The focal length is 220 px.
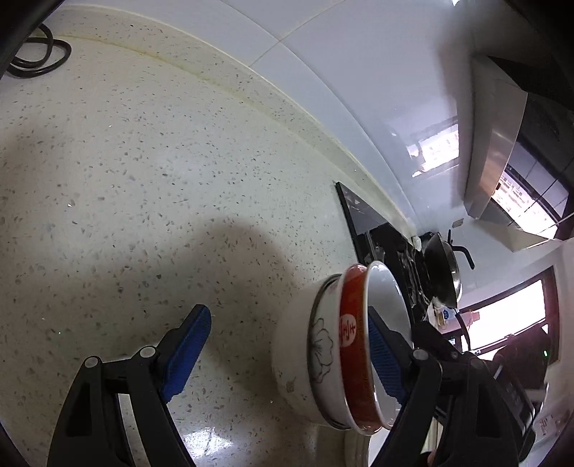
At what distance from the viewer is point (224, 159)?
0.185 metres

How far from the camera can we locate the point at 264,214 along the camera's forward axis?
0.656ft

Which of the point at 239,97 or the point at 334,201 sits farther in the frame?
the point at 334,201

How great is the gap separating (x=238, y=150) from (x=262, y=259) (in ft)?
0.371

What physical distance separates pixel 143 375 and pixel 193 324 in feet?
0.123

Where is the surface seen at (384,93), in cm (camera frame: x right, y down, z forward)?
(17.0, -25.8, 27.8)

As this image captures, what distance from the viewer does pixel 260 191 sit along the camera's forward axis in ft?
0.685

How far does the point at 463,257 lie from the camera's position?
1265 mm

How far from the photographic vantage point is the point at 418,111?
1.025 ft

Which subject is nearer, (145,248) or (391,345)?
(391,345)

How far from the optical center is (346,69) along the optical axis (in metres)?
0.235

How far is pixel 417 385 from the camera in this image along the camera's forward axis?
0.171ft

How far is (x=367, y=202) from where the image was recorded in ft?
1.748

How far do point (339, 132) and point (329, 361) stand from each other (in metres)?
0.393

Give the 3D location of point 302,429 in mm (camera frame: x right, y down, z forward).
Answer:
(16, 150, 137)

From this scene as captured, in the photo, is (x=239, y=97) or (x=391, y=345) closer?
(x=391, y=345)

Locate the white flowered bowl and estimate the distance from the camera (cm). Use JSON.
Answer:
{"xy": [305, 345], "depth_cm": 10.3}

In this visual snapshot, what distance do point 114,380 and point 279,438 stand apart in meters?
0.130
